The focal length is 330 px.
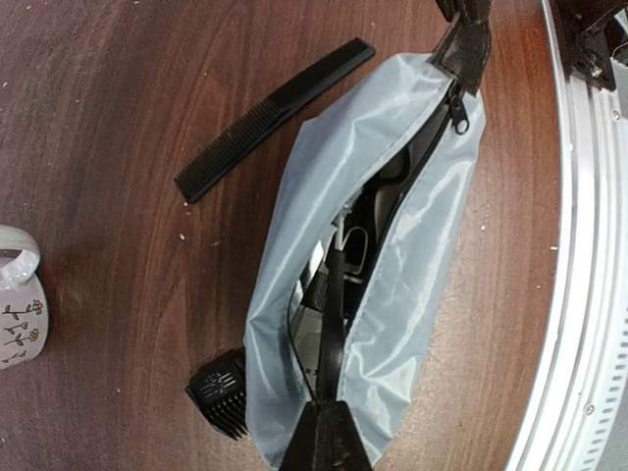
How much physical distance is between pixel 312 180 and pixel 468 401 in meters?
0.201

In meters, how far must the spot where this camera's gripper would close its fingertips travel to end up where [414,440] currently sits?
0.157

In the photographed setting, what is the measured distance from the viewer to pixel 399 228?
5.24 inches

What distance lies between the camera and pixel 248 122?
0.210 meters

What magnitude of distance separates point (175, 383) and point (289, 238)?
165 millimetres

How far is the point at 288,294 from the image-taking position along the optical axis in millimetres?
116

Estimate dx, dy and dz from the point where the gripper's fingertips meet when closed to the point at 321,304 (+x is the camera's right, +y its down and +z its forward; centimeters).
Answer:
(-0.2, -3.0, 3.2)

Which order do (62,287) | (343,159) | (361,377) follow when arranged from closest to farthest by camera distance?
(343,159) < (361,377) < (62,287)

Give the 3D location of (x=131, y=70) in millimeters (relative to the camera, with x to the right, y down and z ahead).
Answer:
(-154, -141, 210)

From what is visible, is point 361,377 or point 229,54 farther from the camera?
point 229,54

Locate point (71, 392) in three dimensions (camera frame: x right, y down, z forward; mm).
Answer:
(-208, 121, 199)

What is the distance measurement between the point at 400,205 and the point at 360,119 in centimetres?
4.0

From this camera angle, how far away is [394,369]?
0.136 metres

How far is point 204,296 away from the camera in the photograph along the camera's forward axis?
0.206 m

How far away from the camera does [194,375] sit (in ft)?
0.667

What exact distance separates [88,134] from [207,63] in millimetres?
111

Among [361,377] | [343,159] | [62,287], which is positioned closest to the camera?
[343,159]

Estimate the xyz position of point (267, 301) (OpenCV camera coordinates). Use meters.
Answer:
(-0.019, 0.019, 0.111)

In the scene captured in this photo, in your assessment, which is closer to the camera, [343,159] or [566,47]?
[343,159]

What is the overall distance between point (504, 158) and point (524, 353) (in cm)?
14.8

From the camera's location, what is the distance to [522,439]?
0.207m

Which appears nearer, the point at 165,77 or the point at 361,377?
the point at 361,377

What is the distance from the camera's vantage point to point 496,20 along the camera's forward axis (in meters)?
0.221

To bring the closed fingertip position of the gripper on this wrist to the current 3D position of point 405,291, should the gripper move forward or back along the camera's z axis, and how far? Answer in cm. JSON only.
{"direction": "forward", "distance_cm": 4.4}

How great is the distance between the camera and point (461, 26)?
9.7 cm

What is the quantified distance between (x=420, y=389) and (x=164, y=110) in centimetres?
27.0

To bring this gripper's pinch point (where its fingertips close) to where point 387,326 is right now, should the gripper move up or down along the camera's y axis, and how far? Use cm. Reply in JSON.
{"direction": "up", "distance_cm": 1.9}
